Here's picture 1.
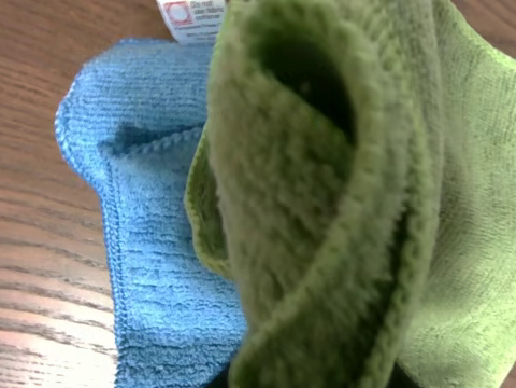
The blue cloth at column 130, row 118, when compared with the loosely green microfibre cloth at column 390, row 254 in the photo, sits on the left.
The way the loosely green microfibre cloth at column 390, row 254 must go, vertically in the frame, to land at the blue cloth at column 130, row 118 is up.
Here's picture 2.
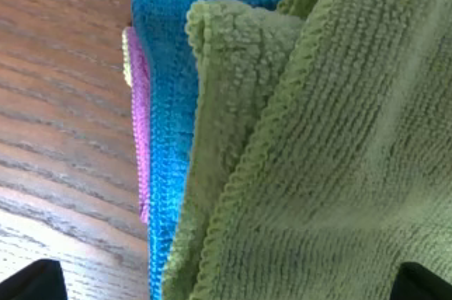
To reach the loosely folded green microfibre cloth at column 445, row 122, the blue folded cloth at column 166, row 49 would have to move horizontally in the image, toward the right.
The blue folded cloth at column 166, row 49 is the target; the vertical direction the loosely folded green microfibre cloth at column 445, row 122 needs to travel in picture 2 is up.
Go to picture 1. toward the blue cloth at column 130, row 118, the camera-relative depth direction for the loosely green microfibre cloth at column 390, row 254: farther
